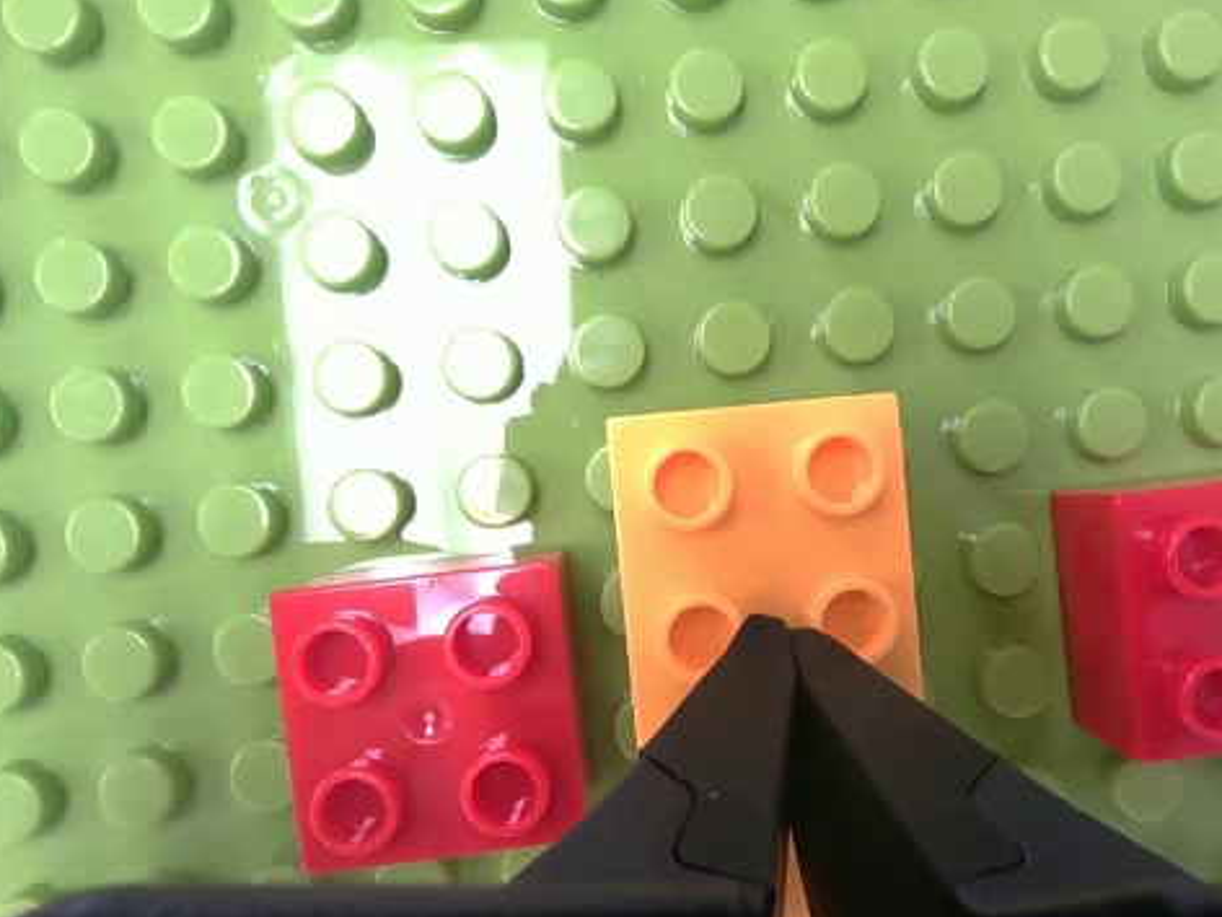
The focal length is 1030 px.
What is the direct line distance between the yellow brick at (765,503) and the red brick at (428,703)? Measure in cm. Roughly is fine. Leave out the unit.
4
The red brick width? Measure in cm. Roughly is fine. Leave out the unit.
3
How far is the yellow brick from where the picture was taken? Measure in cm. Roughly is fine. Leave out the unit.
10
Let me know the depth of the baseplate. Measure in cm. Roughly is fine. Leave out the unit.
11
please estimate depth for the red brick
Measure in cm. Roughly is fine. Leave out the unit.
10
